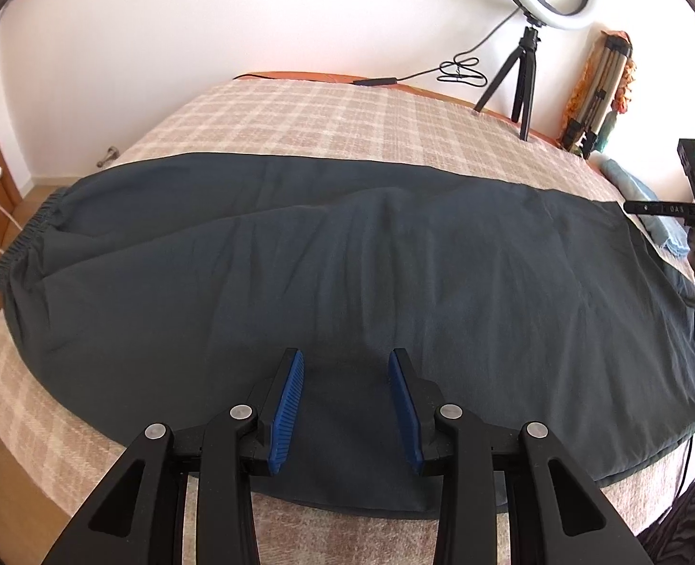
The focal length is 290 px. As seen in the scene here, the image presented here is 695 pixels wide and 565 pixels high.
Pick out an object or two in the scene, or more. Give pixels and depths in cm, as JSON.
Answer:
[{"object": "black tripod", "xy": [528, 69], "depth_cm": 29.4}, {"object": "checked blanket", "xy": [333, 117], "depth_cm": 28.7}]

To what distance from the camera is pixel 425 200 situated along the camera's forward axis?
19.6 centimetres

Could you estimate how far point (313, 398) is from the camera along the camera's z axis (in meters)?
0.113

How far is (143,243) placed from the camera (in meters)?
0.148

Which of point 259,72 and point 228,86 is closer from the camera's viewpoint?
point 228,86

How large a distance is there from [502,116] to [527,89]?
0.129m

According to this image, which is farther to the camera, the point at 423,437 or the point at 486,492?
the point at 423,437

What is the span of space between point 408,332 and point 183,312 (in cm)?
11.0

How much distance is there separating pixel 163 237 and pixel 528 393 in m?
0.224

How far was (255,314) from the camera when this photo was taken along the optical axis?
131 mm

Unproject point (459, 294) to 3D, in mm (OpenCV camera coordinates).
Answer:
(61, 6, 152)

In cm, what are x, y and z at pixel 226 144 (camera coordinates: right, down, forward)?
(-11.5, -13.1, 23.7)

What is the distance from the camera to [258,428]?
7.1cm

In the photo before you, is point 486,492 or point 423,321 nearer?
point 486,492

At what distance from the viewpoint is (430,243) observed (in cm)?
17.2

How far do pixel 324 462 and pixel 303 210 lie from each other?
0.455 ft

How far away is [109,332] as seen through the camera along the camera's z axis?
0.371 feet

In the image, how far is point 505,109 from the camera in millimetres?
429
